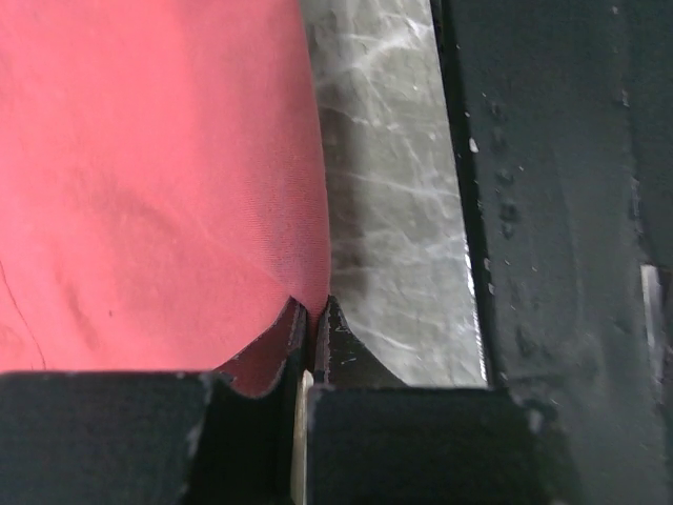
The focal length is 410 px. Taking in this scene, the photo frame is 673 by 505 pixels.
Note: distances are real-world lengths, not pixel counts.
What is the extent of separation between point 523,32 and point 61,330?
0.267 m

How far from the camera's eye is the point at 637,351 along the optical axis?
0.571 ft

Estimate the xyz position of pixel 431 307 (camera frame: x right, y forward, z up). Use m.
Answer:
(0.045, 0.190, -0.024)

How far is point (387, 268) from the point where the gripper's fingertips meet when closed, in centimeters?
5.3

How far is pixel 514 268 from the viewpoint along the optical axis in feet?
0.588

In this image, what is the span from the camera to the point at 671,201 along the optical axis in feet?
0.545

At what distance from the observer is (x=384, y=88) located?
0.597ft

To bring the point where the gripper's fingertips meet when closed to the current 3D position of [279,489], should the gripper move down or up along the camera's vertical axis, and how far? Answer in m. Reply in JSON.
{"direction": "down", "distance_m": 0.024}

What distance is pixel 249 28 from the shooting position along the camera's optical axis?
168 millimetres

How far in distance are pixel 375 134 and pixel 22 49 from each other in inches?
6.99

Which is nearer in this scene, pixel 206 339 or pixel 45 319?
pixel 206 339

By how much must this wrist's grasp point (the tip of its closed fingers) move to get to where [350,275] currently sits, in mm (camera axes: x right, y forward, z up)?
(13, 45, 8)

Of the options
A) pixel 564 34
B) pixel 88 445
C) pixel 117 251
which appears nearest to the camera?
pixel 88 445

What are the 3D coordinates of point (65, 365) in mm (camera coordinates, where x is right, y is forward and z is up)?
(-148, 223, -60)

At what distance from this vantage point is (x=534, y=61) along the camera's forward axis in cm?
16.8

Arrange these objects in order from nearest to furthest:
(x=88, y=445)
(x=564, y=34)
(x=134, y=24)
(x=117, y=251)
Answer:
(x=88, y=445)
(x=564, y=34)
(x=134, y=24)
(x=117, y=251)

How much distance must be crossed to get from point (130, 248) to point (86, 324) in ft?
0.167

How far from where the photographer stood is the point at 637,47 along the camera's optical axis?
0.527 feet

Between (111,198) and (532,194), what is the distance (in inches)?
7.79

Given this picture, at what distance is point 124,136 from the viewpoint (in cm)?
19.7

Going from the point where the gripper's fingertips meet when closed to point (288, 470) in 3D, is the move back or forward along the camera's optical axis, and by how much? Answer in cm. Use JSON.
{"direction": "back", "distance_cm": 8.1}

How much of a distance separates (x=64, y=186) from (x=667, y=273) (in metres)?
0.281

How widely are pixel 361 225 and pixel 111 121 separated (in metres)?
0.131

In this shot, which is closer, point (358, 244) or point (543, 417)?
point (543, 417)

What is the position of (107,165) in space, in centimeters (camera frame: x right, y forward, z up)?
(-11.2, 20.2, 4.4)

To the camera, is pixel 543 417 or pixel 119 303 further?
pixel 119 303

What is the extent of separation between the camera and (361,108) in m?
0.184
